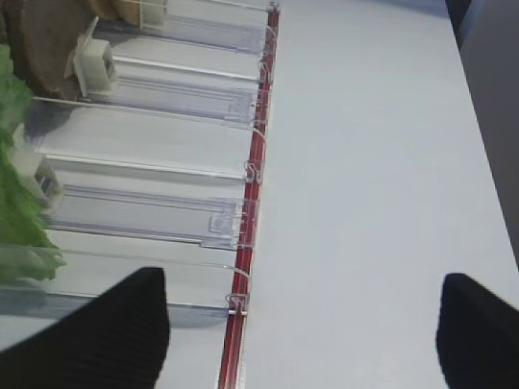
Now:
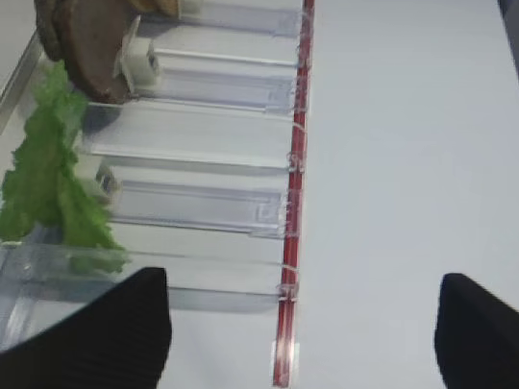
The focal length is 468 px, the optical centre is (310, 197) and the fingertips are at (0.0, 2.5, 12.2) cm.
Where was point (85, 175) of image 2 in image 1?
[23, 172]
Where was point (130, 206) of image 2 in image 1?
[70, 211]
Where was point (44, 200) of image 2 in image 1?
out of view
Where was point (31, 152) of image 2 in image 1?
out of view
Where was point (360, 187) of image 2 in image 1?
[319, 200]
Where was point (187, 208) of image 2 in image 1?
[134, 216]
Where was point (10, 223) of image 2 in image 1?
out of view
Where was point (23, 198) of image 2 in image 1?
out of view
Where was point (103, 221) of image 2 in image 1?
[36, 214]
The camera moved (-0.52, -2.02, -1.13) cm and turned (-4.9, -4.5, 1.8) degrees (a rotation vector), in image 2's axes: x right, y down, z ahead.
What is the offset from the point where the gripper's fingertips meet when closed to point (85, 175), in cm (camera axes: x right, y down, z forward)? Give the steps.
Match in image 1: (23, 172)
Lens distortion: small
With the camera's turn undone = (23, 172) rotated by (4.9, 4.5, -1.8) degrees = (68, 142)
Parallax in y = 142 − 175 = -33 px
Pixels from centre = 142 − 197 = -55 px
Depth = (focal length × move down − pixels from centre × move ahead) ÷ parallax = (468 × (-2.02) − (-55) × (-1.13)) ÷ (-33) = (-945.36 − 62.15) ÷ (-33) = -1007.51 ÷ (-33) = 30.5 cm
Right of the camera = (x − centre x) × depth ÷ focal length = (85 − 310) × 30.5 ÷ 468 = -14.7 cm
Down from the camera = (y − centre y) × depth ÷ focal length = (175 − 197) × 30.5 ÷ 468 = -1.4 cm
From the fingertips = (right, down, depth) − fingertips = (-14.7, -1.4, 30.5) − (0.0, 2.5, 12.2) = (-14.7, -3.9, 18.3) cm
Between the fingers? no
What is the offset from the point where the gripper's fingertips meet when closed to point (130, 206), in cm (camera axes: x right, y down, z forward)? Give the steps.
Match in image 1: (70, 211)
Lens distortion: small
With the camera's turn undone = (70, 211) rotated by (4.9, 4.5, -1.8) degrees = (115, 178)
Parallax in y = 178 − 206 = -28 px
Pixels from centre = 178 − 197 = -19 px
Depth = (focal length × move down − pixels from centre × move ahead) ÷ parallax = (468 × (-2.02) − (-19) × (-1.13)) ÷ (-28) = (-945.36 − 21.47) ÷ (-28) = -966.83 ÷ (-28) = 34.5 cm
Right of the camera = (x − centre x) × depth ÷ focal length = (130 − 310) × 34.5 ÷ 468 = -13.3 cm
Down from the camera = (y − centre y) × depth ÷ focal length = (206 − 197) × 34.5 ÷ 468 = 0.7 cm
From the fingertips = (right, down, depth) − fingertips = (-13.3, 0.7, 34.5) − (0.0, 2.5, 12.2) = (-13.3, -1.8, 22.3) cm
Between the fingers? no
